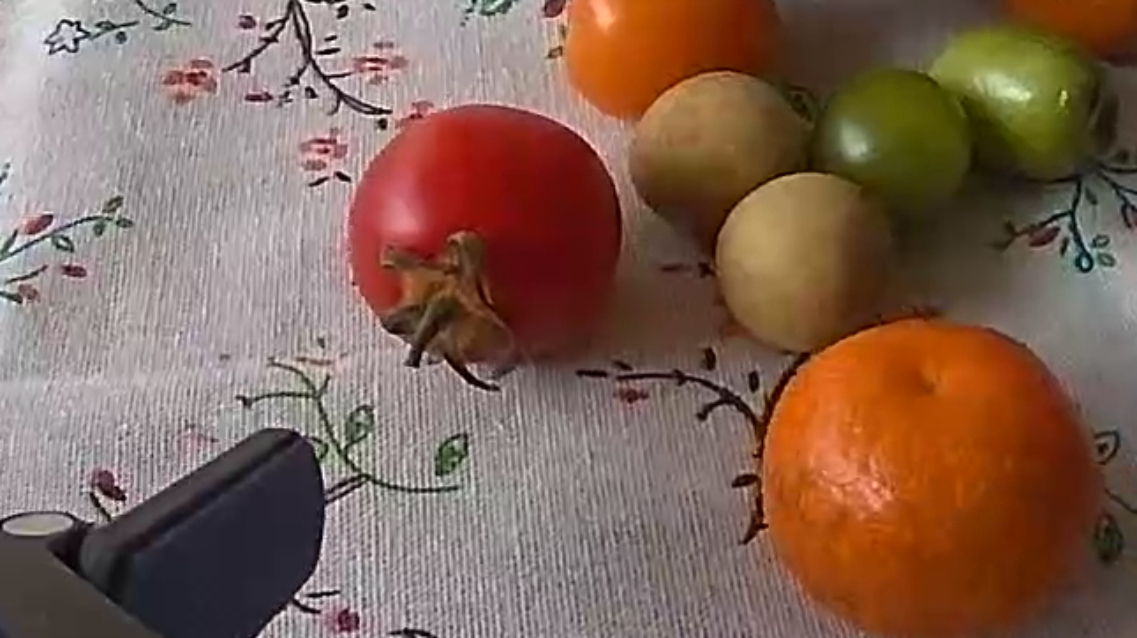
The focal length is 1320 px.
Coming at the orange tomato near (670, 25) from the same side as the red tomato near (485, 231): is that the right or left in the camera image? Left
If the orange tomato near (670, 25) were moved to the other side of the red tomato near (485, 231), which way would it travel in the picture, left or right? Left
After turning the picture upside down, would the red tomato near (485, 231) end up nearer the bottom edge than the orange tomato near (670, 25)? No
